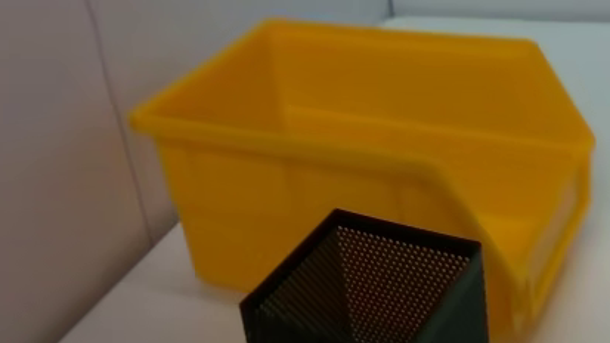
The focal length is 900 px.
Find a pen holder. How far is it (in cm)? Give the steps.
Pixel: (367, 327)
Endpoints: (244, 322), (486, 322)
Apparent size = 486 - 244 = 242 px
True size: about 9.7 cm
Distance from the camera = focal length * true size / apparent size = 900 * 9.7 / 242 = 36.1 cm
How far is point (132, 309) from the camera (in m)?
0.52
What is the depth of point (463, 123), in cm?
53.5
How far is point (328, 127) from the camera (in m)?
0.58
